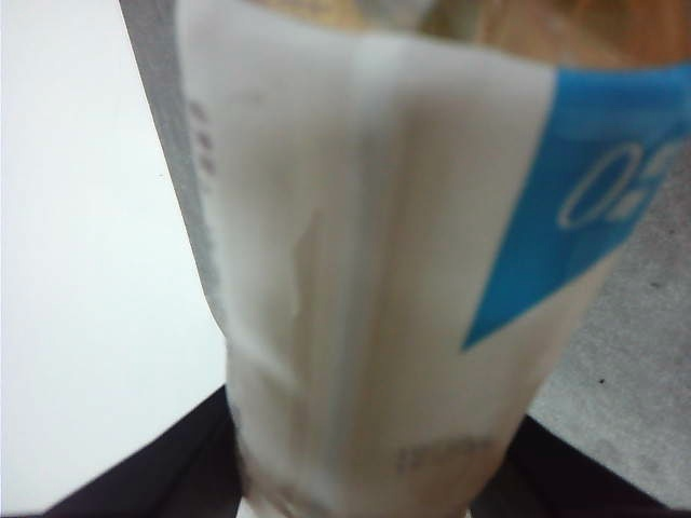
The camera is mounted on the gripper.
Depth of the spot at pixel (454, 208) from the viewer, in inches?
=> 2.2 in.
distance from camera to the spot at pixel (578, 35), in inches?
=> 6.0 in.
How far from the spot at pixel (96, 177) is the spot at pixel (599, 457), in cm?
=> 52.1 cm.
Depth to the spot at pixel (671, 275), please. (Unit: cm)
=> 21.5 cm.
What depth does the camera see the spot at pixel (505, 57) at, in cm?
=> 14.4 cm.
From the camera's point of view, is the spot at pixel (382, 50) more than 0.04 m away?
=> Yes.
